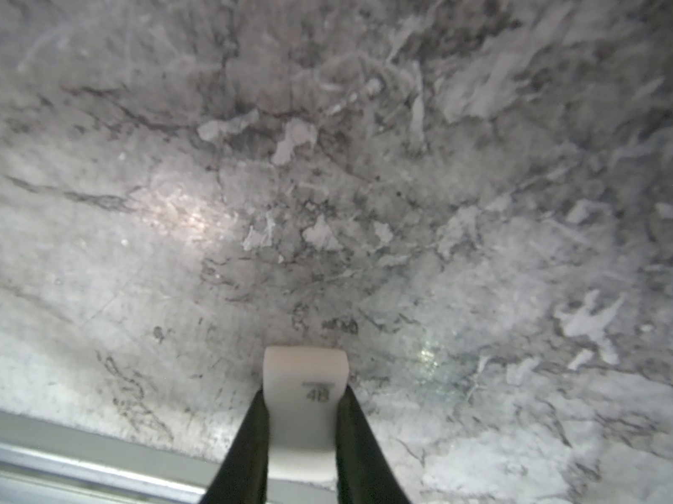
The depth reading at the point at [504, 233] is eight centimetres.
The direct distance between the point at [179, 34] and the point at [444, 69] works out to six centimetres.
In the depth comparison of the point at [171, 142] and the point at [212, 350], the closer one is the point at [171, 142].
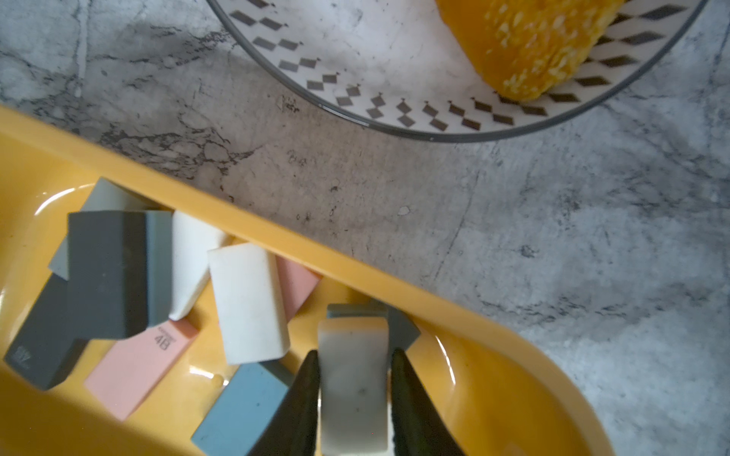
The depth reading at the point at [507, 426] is nine centimetres.
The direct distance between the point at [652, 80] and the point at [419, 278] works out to fifteen centimetres.
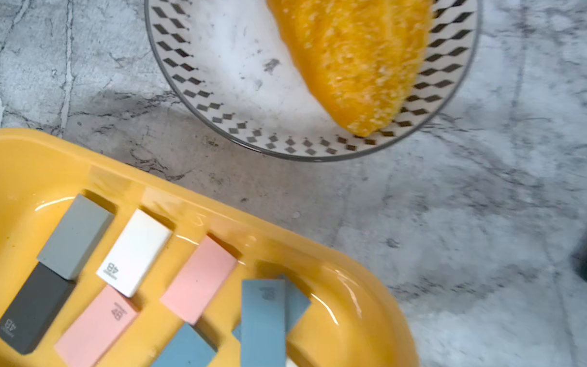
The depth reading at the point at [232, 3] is twenty-four centimetres.
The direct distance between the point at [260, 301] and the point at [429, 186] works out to fourteen centimetres.
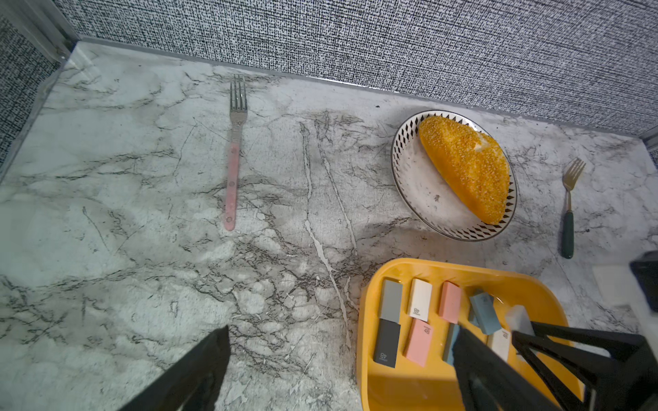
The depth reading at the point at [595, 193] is forty-three centimetres.
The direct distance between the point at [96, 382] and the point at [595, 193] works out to seventy-six centimetres.
